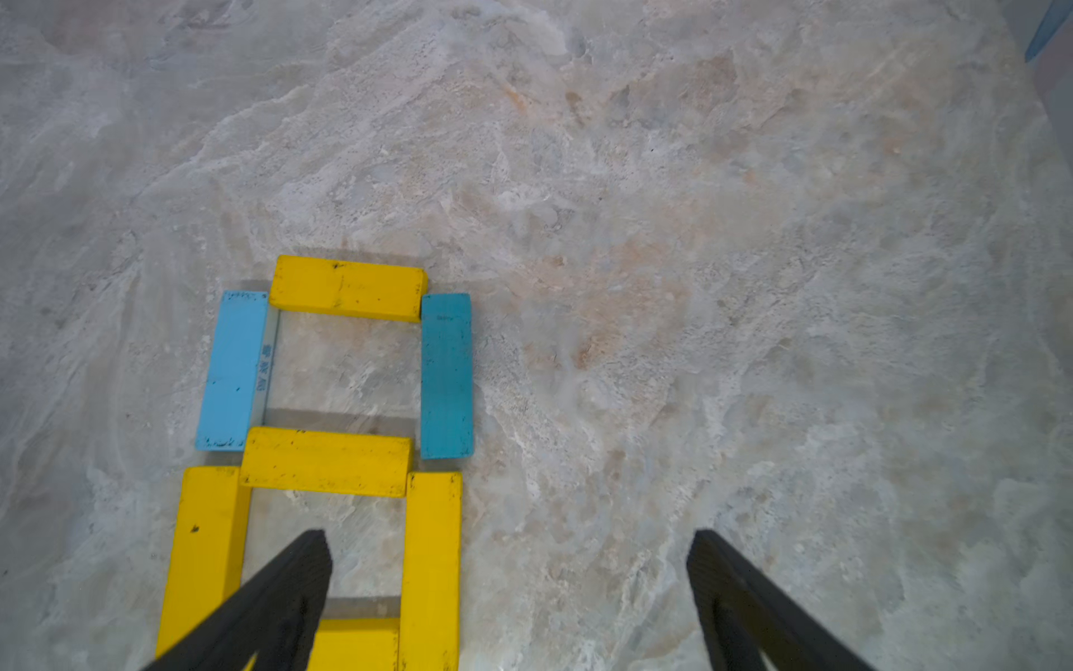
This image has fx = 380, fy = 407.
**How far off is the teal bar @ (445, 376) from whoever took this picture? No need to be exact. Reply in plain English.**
Seen from the camera, the teal bar @ (445, 376) lies at a depth of 9in.

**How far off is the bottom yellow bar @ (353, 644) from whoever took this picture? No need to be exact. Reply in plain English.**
Seen from the camera, the bottom yellow bar @ (353, 644) lies at a depth of 8in.

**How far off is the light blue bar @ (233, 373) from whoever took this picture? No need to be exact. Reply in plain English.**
Seen from the camera, the light blue bar @ (233, 373) lies at a depth of 9in.

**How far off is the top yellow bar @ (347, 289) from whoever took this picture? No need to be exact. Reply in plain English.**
Seen from the camera, the top yellow bar @ (347, 289) lies at a depth of 9in.

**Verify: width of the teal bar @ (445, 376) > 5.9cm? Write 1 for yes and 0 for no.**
0

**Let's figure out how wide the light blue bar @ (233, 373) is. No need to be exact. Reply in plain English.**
The light blue bar @ (233, 373) is roughly 1in across.

